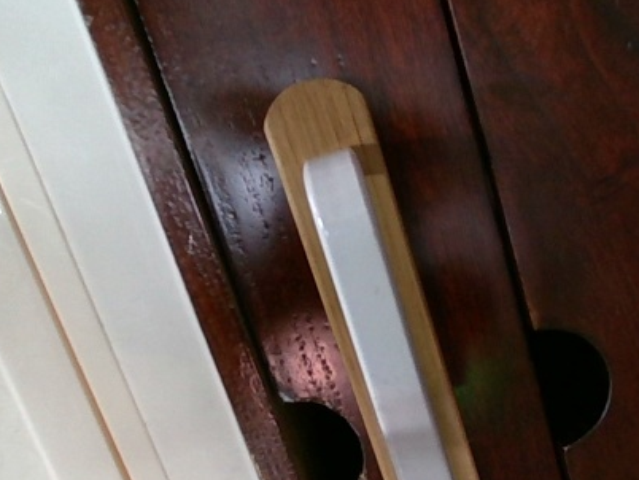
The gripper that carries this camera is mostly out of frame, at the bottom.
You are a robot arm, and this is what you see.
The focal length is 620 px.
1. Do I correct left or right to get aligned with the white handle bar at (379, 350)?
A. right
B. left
A. right
